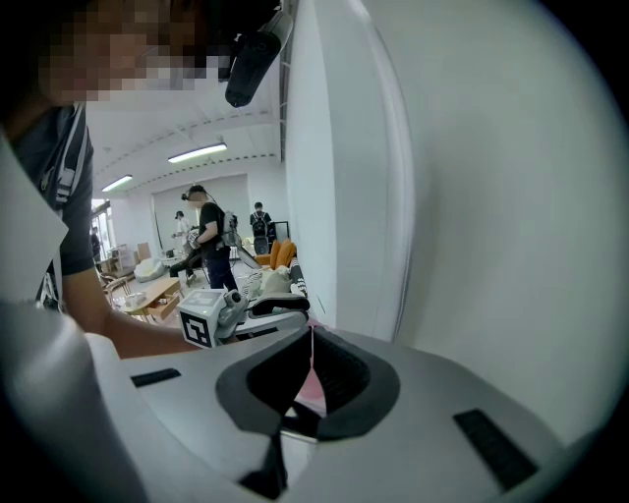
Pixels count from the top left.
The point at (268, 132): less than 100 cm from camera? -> no
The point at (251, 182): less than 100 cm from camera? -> no
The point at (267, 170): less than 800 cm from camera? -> yes
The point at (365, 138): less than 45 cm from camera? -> yes
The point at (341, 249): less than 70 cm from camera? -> yes
